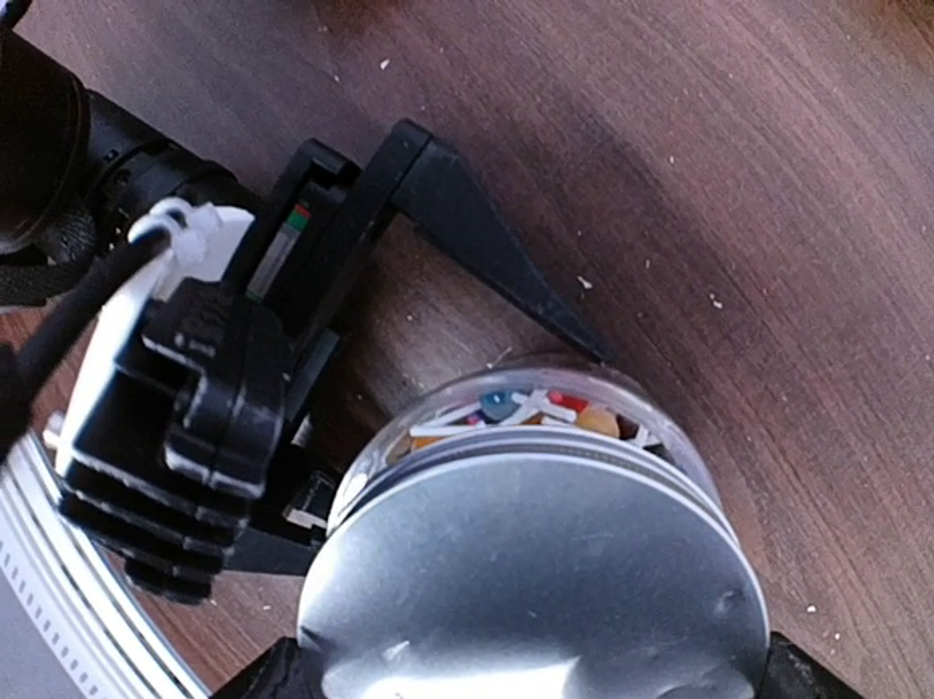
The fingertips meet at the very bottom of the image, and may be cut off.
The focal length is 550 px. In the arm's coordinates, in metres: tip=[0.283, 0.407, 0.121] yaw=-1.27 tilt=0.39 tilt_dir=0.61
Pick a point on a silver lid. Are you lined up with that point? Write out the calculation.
Silver lid: at (534, 606)
Spot straight below the gripper: (531, 673)
Offset right in the picture: about 0.002 m
Offset up in the picture: about 0.018 m
Picture right, in the arm's axes = (cos(yaw), sin(yaw)) = (cos(-1.27), sin(-1.27)) = (0.296, -0.955)
Picture up, in the arm's axes = (-sin(yaw), cos(yaw)) = (0.955, 0.296)
Move = offset right * picture right + offset up * picture up = 0.002 * (0.296, -0.955) + 0.018 * (0.955, 0.296) = (0.018, 0.003) m
Target = tip + move = (0.283, 0.407) + (0.018, 0.003) = (0.301, 0.410) m
Distance to move = sqrt(0.018^2 + 0.003^2) = 0.018 m
Lined up (within 0.02 m)? 0.018 < 0.02, so yes
